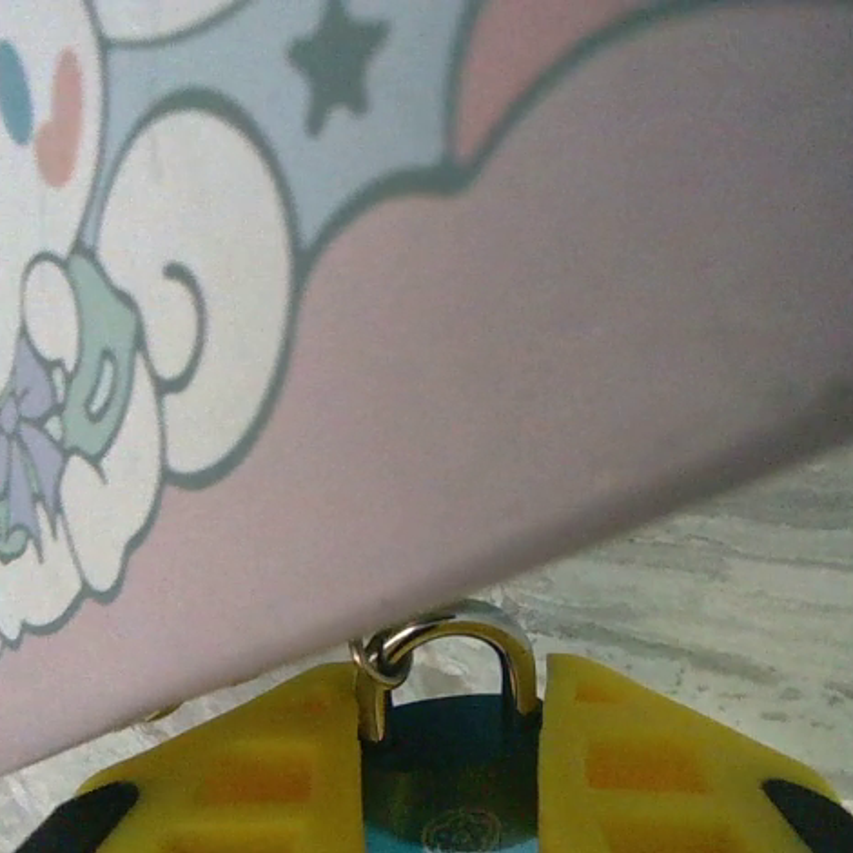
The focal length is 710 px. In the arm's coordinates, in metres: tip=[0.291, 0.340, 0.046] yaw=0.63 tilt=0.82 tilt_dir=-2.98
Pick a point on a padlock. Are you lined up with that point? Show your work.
Padlock: at (447, 770)
Going straight down, the gripper lands at: (447, 704)
Error right in the image ≈ 0.010 m
Error up in the image ≈ -0.001 m
Image right, in the arm's axes = (cos(yaw), sin(yaw)) = (cos(0.63), sin(0.63)) = (0.808, 0.589)
Image up, in the arm's axes = (-sin(yaw), cos(yaw)) = (-0.589, 0.808)
Move = error right × image right + error up × image up = 0.010 × (0.808, 0.589) + (-0.001) × (-0.589, 0.808) = (0.009, 0.005) m
Goal = tip + move = (0.291, 0.340) + (0.009, 0.005) = (0.300, 0.345) m
Distance to move = √(0.009² + 0.005²) = 0.010 m
Lined up (within 0.02 m)? 0.010 < 0.02, so yes
